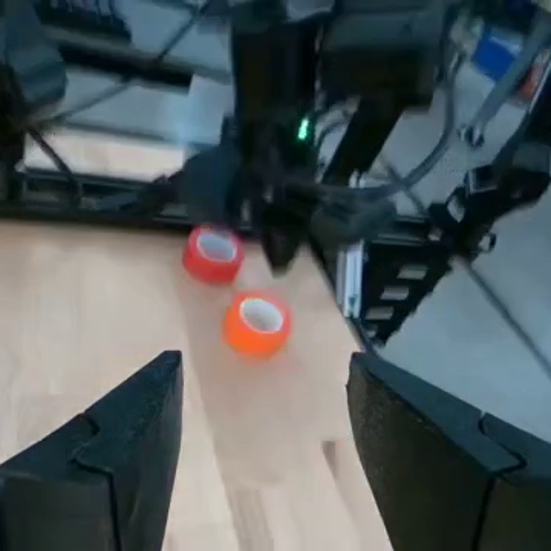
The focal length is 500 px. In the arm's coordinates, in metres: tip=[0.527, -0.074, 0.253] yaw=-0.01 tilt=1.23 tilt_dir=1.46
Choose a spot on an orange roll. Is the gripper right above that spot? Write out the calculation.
Orange roll: pixel (256, 323)
Spot straight below the gripper: below the picture
Offset right in the picture ~ 0.093 m
Offset up in the picture ~ 0.256 m
Picture right, in the arm's axes = (cos(yaw), sin(yaw)) = (cos(-0.01), sin(-0.01)) = (1.000, -0.010)
Picture up, in the arm's axes = (-sin(yaw), cos(yaw)) = (0.010, 1.000)
Move = offset right * picture right + offset up * picture up = 0.093 * (1.000, -0.010) + 0.256 * (0.010, 1.000) = (0.096, 0.255) m
New position = tip + move = (0.527, -0.074) + (0.096, 0.255) = (0.623, 0.181) m
Length of the move = sqrt(0.096**2 + 0.255**2) = 0.272 m
Lined up (within 0.02 m)? 0.272 >= 0.02, so no
